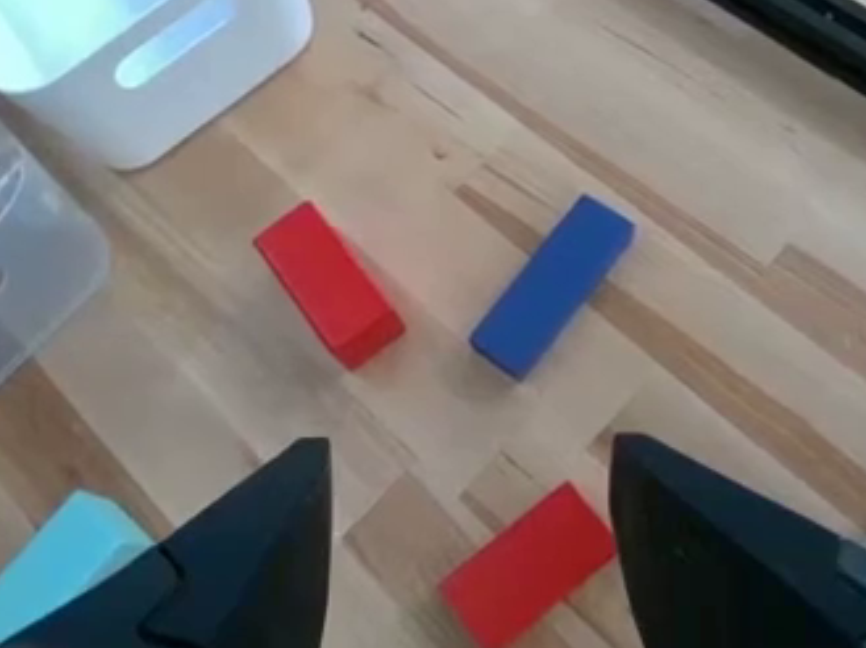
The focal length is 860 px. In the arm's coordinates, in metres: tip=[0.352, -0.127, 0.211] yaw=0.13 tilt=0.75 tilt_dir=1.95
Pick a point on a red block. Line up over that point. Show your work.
Red block: pixel (351, 317)
Spot straight below the gripper: (562, 582)
Offset right in the image: about -0.072 m
Offset up in the image: about 0.096 m
Image right, in the arm's axes = (cos(yaw), sin(yaw)) = (cos(0.13), sin(0.13)) = (0.992, 0.130)
Image up, in the arm's axes = (-sin(yaw), cos(yaw)) = (-0.130, 0.992)
Move = offset right * image right + offset up * image up = -0.072 * (0.992, 0.130) + 0.096 * (-0.130, 0.992) = (-0.084, 0.086) m
New position = tip + move = (0.352, -0.127) + (-0.084, 0.086) = (0.268, -0.041) m
Distance to move = sqrt((-0.084)^2 + 0.086^2) = 0.120 m
Lined up before the move (within 0.02 m)? 0.120 >= 0.02, so no
